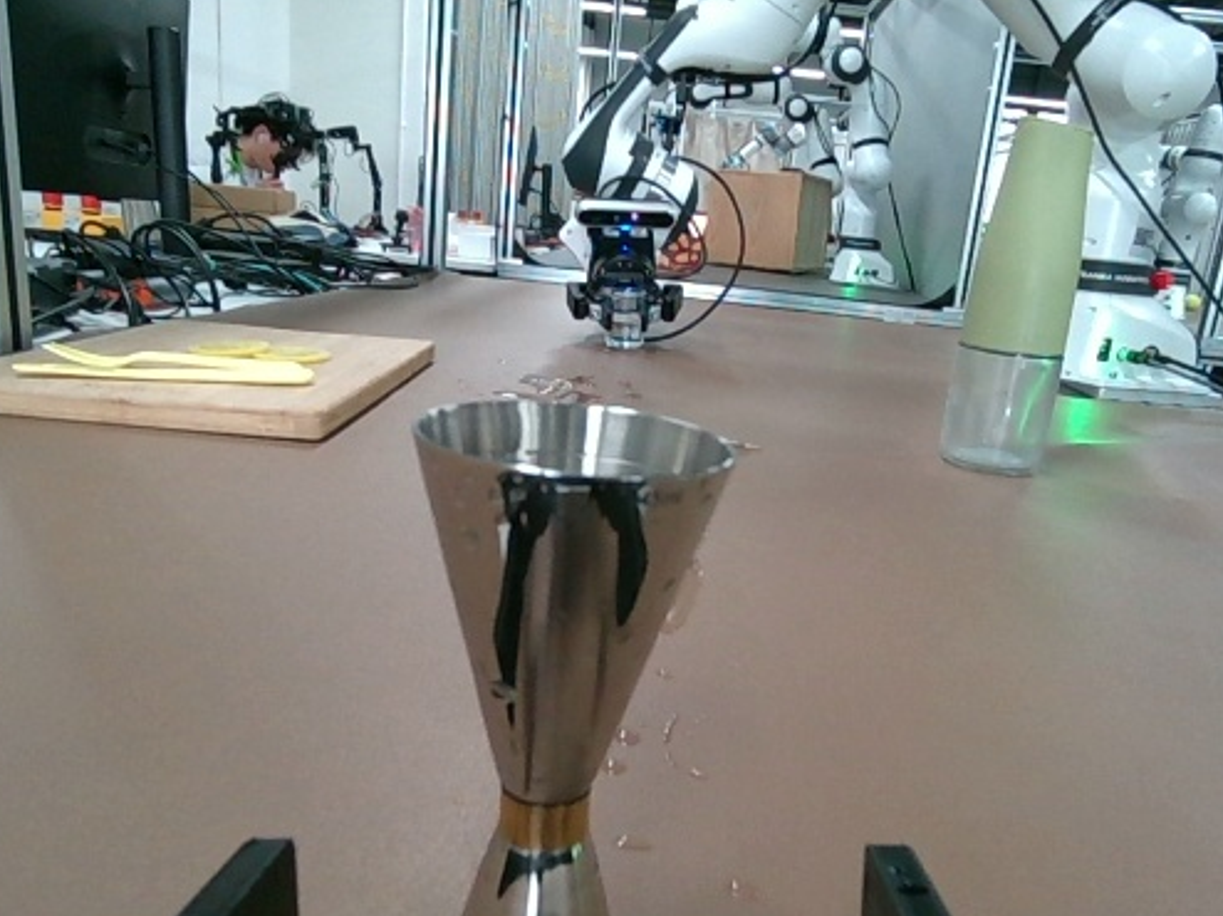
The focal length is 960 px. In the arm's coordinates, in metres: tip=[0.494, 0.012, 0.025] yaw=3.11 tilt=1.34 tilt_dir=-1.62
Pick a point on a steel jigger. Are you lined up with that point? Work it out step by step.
Steel jigger: at (558, 709)
Spot straight below the gripper: (585, 861)
Gap right in the image ≈ -0.006 m
Gap up in the image ≈ -0.011 m (measured parallel to the ground, though from here the point appears above the landing spot)
Image right, in the arm's axes = (cos(yaw), sin(yaw)) = (cos(3.11), sin(3.11)) = (-1.000, 0.032)
Image up, in the arm's axes = (-sin(yaw), cos(yaw)) = (-0.032, -1.000)
Move = gap right × image right + gap up × image up = -0.006 × (-1.000, 0.032) + (-0.011) × (-0.032, -1.000) = (0.006, 0.011) m
Goal = tip + move = (0.494, 0.012) + (0.006, 0.011) = (0.500, 0.023) m
Distance to move = √(0.006² + 0.011²) = 0.013 m
Lined up (within 0.02 m)? 0.013 < 0.02, so yes
